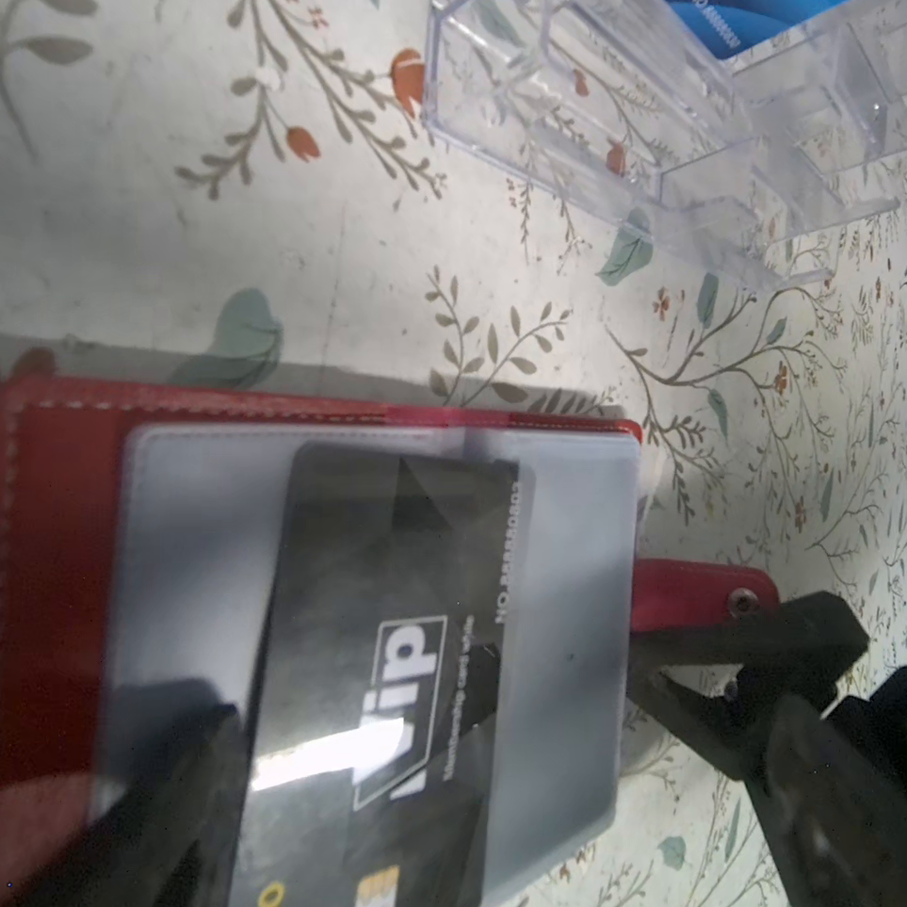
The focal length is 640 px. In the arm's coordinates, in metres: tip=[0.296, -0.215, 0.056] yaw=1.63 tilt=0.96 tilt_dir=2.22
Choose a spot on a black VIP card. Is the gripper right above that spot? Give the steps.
Black VIP card: pixel (367, 801)
Spot straight below the gripper: (410, 689)
Error right in the image: about -0.008 m
Error up in the image: about -0.015 m
Image right, in the arm's axes = (cos(yaw), sin(yaw)) = (cos(1.63), sin(1.63)) = (-0.059, 0.998)
Image up, in the arm's axes = (-sin(yaw), cos(yaw)) = (-0.998, -0.059)
Move = error right * image right + error up * image up = -0.008 * (-0.059, 0.998) + (-0.015) * (-0.998, -0.059) = (0.015, -0.007) m
Target = tip + move = (0.296, -0.215) + (0.015, -0.007) = (0.311, -0.222) m
Length of the move = sqrt(0.015^2 + (-0.007)^2) = 0.017 m
Lined up (within 0.02 m)? 0.017 < 0.02, so yes
